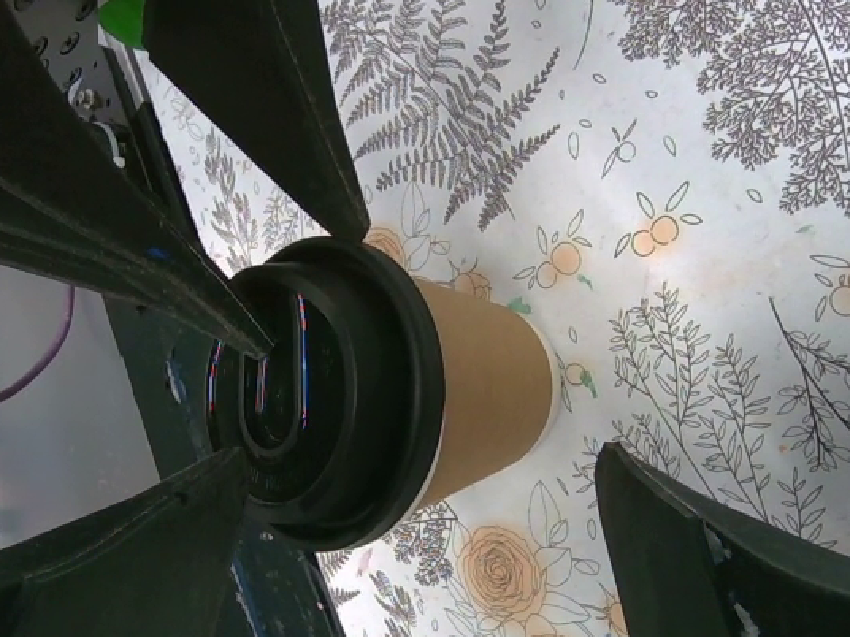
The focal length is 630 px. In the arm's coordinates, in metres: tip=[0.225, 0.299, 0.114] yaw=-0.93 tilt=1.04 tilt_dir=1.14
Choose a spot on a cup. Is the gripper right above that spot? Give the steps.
Cup: pixel (400, 390)
Going straight down, the gripper lands at: (428, 461)
Offset right in the picture ≈ -0.007 m
Offset up in the picture ≈ 0.016 m
Picture right, in the arm's axes = (cos(yaw), sin(yaw)) = (cos(-0.93), sin(-0.93)) = (0.598, -0.802)
Picture up, in the arm's axes = (-sin(yaw), cos(yaw)) = (0.802, 0.598)
Move = offset right × picture right + offset up × picture up = -0.007 × (0.598, -0.802) + 0.016 × (0.802, 0.598) = (0.009, 0.015) m
Goal = tip + move = (0.225, 0.299) + (0.009, 0.015) = (0.234, 0.314) m
Length of the move = √(0.009² + 0.015²) = 0.017 m
Lined up (within 0.02 m)? 0.017 < 0.02, so yes
